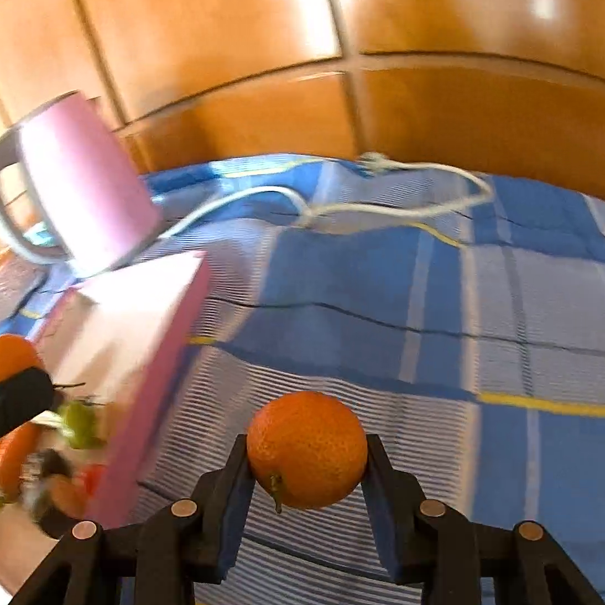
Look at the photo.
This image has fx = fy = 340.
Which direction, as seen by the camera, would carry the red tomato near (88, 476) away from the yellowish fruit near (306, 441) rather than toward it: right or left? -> left
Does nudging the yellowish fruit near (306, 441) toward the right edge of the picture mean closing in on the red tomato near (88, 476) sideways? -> no
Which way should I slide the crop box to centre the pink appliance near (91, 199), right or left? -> left
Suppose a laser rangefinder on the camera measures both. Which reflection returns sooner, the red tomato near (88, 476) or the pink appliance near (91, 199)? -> the red tomato
